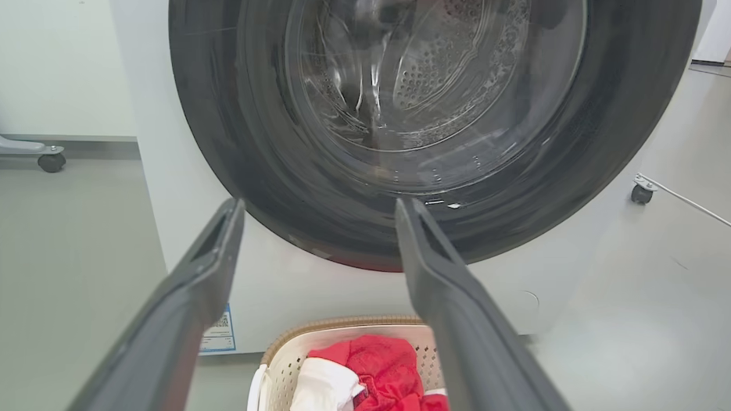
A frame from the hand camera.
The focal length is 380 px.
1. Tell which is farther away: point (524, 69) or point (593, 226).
Point (593, 226).
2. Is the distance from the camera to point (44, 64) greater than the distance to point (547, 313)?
Yes.
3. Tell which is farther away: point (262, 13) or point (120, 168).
Point (120, 168).
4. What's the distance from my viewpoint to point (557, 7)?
Approx. 40.0 centimeters.
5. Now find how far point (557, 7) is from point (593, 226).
Approx. 30.2 centimeters.
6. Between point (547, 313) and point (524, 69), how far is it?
Approx. 40.4 centimeters.
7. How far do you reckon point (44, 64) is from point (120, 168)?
Approx. 36.1 centimeters.
